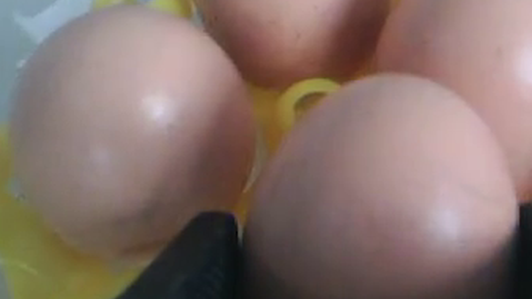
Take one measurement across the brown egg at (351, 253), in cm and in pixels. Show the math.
Physical span ~ 3.5 cm
Edge pixels: (244, 239), (509, 274)
Apparent span = sqrt((509 - 244)**2 + (274 - 239)**2) = 267 px
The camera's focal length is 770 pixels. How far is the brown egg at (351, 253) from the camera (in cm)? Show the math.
Depth = focal length * physical span / apparent span = 770 * 3.5 / 267 = 10.1 cm
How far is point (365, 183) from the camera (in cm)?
9.5
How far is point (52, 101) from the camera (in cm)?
11.9
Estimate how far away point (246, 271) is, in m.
0.106
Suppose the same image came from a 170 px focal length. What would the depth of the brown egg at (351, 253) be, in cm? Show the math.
Depth = focal length * physical span / apparent span = 170 * 3.5 / 267 = 2.2 cm
